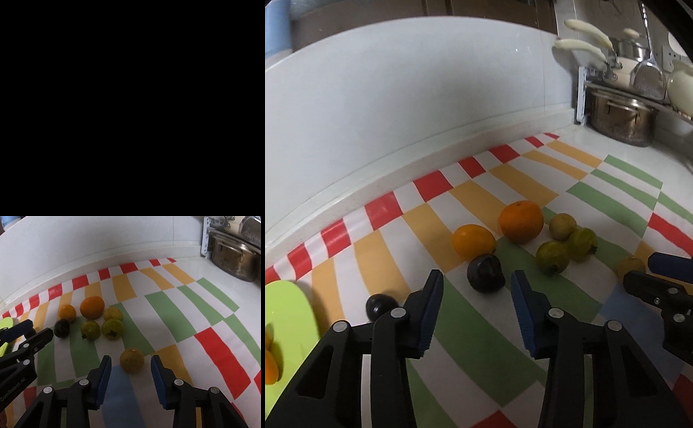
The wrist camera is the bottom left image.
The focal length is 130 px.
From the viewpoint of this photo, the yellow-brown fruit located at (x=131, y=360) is 5.0 in away.
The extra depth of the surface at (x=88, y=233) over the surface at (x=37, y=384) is 4.6 in.
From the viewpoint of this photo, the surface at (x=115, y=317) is 7.0 in away.
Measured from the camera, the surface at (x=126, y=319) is 7.8 in away.
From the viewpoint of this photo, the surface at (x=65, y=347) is 6.8 in away.
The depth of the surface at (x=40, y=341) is 4.6 in.
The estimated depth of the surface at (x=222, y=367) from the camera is 4.8 in.
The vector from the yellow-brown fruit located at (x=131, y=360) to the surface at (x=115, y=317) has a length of 2.9 in.
